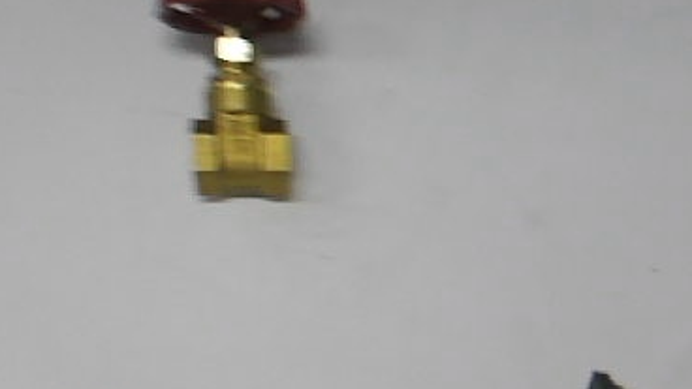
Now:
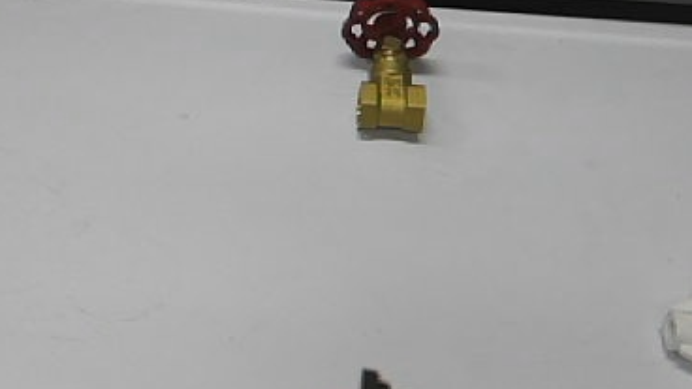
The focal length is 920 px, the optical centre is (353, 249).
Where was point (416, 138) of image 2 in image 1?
[282, 197]
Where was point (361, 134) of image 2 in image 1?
[203, 198]
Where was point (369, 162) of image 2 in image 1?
[214, 250]
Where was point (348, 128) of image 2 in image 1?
[182, 181]
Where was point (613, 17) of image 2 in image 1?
out of view
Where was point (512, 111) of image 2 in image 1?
[425, 120]
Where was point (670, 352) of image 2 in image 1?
out of view
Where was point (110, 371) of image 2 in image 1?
out of view
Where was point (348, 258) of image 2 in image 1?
out of view
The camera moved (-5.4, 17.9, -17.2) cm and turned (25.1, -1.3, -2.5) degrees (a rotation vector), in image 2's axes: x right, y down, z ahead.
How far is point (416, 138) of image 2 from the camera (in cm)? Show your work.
Match in image 1: (282, 197)
Lens distortion: small
Without the rotation = (282, 197) rotated by (-25.1, 1.3, 2.5) degrees = (292, 615)
Parallax in y = 615 - 138 = 477 px
Pixels from centre = 615 - 249 = 366 px
Depth = (focal length × move down - pixels from centre × move ahead) / parallax = (920 × 17.9 - 366 × (-17.2)) / 477 = (16468 - (-6295.2)) / 477 = 22763.2 / 477 = 47.7 cm
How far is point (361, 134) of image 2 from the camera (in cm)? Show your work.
Match in image 1: (203, 198)
Lens distortion: small
Without the rotation = (203, 198) rotated by (-25.1, 1.3, 2.5) degrees = (208, 612)
Parallax in y = 612 - 134 = 478 px
Pixels from centre = 612 - 249 = 363 px
Depth = (focal length × move down - pixels from centre × move ahead) / parallax = (920 × 17.9 - 363 × (-17.2)) / 478 = (16468 - (-6243.6)) / 478 = 22711.6 / 478 = 47.5 cm
